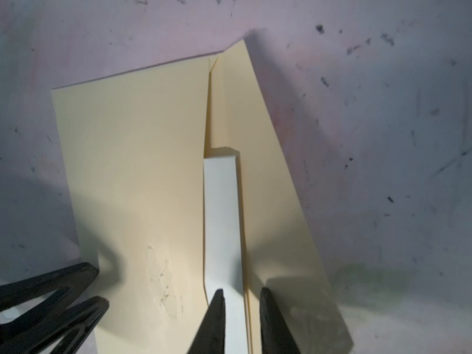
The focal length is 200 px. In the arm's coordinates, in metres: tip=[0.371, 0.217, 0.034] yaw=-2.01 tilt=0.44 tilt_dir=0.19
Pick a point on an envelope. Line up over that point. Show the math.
Envelope: pixel (143, 122)
Going straight down, the gripper lands at: (244, 282)
Gap right in the image ≈ -0.056 m
Gap up in the image ≈ 0.081 m
Image right, in the arm's axes = (cos(yaw), sin(yaw)) = (cos(-2.01), sin(-2.01)) = (-0.425, -0.905)
Image up, in the arm's axes = (-sin(yaw), cos(yaw)) = (0.905, -0.425)
Move = gap right × image right + gap up × image up = -0.056 × (-0.425, -0.905) + 0.081 × (0.905, -0.425) = (0.097, 0.016) m
Goal = tip + move = (0.371, 0.217) + (0.097, 0.016) = (0.468, 0.233) m
Distance to move = √(0.097² + 0.016²) = 0.098 m
Already lined up (within 0.02 m)? 0.098 ≥ 0.02, so no
